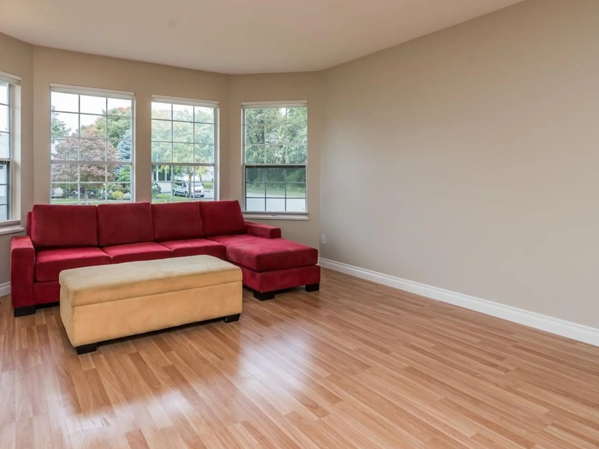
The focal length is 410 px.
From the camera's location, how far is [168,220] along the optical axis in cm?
468

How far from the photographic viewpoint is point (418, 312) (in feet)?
12.6

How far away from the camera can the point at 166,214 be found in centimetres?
470

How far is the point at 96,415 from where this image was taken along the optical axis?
6.83 ft

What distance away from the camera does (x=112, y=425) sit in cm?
201

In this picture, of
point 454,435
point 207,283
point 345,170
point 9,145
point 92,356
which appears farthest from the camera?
point 345,170

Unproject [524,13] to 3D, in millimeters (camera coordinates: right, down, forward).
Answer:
(1802, -1709, 3295)

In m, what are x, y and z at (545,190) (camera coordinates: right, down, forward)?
(1.91, -0.29, 3.35)

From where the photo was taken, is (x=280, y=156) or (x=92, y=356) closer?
(x=92, y=356)

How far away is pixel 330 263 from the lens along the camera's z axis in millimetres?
5461

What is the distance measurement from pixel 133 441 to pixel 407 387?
1.49m

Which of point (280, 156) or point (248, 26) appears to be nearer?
point (248, 26)

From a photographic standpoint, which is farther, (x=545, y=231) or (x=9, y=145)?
(x=9, y=145)

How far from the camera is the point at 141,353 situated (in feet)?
9.30

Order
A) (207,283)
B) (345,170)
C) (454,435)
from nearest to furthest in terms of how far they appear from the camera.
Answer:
(454,435) < (207,283) < (345,170)

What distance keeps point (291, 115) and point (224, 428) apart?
4.28 meters

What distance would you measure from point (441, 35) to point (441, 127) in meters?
0.89

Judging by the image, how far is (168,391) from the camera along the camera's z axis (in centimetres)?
236

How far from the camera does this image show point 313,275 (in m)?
4.37

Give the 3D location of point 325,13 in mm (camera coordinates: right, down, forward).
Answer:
(220, -1833, 3422)

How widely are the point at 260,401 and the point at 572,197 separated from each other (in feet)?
8.78

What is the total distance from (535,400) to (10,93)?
5107 mm

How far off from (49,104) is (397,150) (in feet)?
12.6
